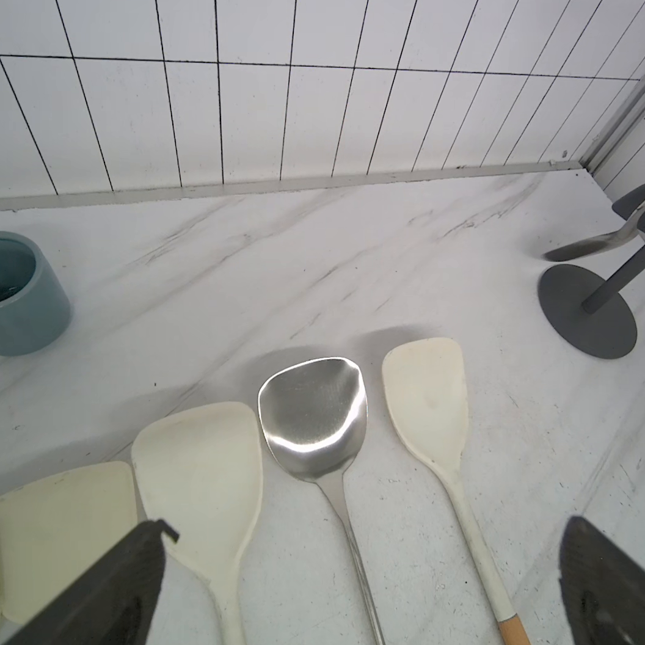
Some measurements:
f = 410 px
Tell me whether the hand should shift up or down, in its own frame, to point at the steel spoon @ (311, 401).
Down
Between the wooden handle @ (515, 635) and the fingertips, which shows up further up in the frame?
The fingertips
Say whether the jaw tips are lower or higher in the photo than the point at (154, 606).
Higher
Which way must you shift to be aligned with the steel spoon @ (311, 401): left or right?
Left
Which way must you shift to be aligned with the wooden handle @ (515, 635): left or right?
Right
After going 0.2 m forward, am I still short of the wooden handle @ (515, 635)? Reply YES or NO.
NO
